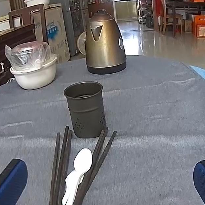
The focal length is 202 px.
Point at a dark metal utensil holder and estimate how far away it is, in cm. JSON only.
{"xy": [86, 109], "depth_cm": 36.9}
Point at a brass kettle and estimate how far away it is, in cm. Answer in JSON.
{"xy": [105, 46], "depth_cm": 65.5}
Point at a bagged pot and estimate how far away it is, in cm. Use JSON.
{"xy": [34, 67], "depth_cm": 60.8}
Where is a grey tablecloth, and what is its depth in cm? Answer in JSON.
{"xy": [155, 133], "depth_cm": 39.6}
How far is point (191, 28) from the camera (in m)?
3.844
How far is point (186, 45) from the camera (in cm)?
299.2
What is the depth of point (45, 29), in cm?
159.2
